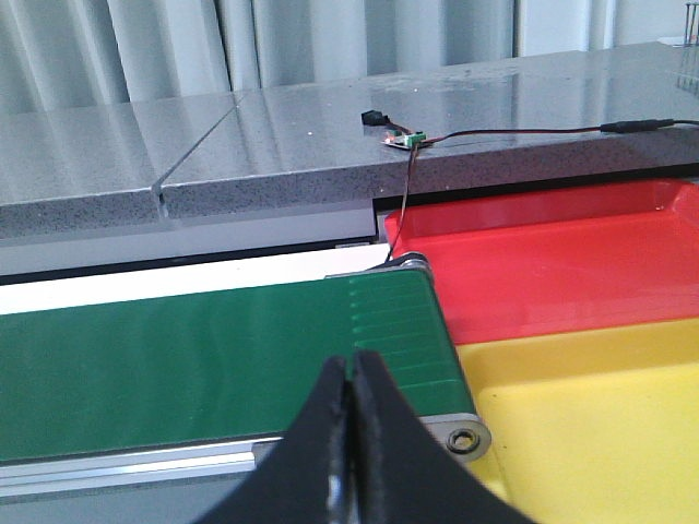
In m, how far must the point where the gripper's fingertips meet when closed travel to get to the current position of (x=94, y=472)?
0.21

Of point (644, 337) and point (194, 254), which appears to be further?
point (194, 254)

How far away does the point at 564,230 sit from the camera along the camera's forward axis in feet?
1.89

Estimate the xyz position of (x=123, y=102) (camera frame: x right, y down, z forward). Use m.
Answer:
(-0.486, -0.323, 1.186)

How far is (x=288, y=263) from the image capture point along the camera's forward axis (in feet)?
1.93

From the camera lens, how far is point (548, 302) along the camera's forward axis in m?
0.46

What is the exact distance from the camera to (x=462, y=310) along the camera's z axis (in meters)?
0.47

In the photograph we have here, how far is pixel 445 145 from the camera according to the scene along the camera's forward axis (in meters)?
0.58

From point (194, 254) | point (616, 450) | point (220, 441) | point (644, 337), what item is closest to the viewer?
point (220, 441)

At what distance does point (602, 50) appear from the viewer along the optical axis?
106.3 centimetres

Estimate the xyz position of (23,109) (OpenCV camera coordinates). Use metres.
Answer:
(-0.717, -0.310, 1.205)

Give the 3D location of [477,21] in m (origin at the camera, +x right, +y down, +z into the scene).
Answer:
(0.280, -0.485, 1.152)

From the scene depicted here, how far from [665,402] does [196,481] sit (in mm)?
286

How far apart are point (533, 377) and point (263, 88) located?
882 mm

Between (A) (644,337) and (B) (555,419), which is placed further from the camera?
(A) (644,337)

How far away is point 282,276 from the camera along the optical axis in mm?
564

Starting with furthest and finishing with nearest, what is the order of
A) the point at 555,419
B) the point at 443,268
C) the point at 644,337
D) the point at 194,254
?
the point at 194,254 > the point at 443,268 > the point at 644,337 > the point at 555,419

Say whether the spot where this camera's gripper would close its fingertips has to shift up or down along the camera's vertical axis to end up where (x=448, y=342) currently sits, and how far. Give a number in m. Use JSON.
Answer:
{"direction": "down", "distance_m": 0.022}

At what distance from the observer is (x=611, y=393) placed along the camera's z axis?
0.35 metres

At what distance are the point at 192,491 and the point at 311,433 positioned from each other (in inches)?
8.97

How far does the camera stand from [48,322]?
1.260 feet

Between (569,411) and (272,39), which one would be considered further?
(272,39)

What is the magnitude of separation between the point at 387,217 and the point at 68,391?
0.36m

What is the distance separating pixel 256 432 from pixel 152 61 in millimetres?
1073

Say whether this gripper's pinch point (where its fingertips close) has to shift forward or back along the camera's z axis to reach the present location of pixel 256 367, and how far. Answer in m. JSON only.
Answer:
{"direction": "forward", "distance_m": 0.195}

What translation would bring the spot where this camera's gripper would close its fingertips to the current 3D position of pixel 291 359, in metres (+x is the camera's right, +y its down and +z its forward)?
(-0.035, 0.032, 0.198)

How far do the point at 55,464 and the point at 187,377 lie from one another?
75 millimetres
